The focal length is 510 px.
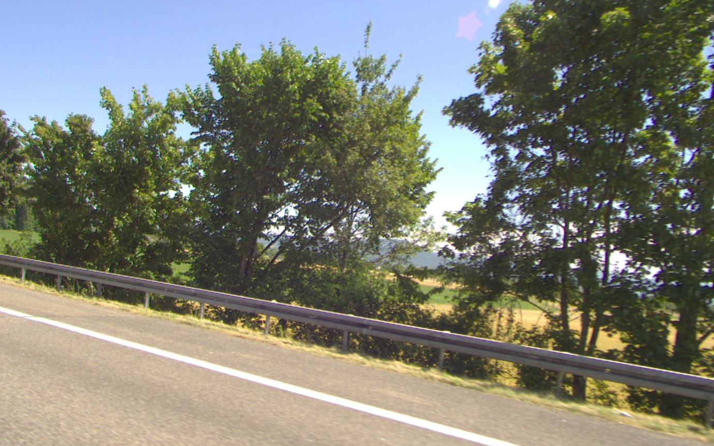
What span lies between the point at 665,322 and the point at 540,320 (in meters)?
2.80

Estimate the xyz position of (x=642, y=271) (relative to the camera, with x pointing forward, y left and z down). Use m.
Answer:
(10.71, -5.69, 0.96)

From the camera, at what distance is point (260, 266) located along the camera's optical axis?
17074 mm

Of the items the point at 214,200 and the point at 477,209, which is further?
the point at 214,200

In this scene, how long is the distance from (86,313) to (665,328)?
1233 centimetres

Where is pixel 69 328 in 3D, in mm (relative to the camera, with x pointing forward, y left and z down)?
(8672, 5121, 1810)

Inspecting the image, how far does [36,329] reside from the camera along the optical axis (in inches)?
322

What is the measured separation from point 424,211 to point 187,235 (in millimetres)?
9068

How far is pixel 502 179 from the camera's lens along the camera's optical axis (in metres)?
12.8

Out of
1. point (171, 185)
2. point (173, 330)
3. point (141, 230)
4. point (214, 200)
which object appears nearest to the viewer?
point (173, 330)

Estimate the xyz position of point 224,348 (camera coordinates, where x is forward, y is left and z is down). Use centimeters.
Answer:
(898, 240, 219)

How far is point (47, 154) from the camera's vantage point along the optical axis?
20507 mm

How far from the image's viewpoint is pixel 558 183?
12839 millimetres

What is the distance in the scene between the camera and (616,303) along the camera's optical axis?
1118 cm

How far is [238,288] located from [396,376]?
878cm

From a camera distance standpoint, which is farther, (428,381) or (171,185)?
(171,185)

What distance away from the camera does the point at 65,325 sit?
8.99 m

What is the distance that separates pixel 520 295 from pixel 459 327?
5.89 ft

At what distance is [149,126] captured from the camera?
20.7 m

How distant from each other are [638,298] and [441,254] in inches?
174

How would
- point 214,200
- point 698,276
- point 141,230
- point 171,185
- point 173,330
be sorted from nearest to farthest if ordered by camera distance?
point 173,330 < point 698,276 < point 214,200 < point 141,230 < point 171,185

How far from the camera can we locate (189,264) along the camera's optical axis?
16720mm
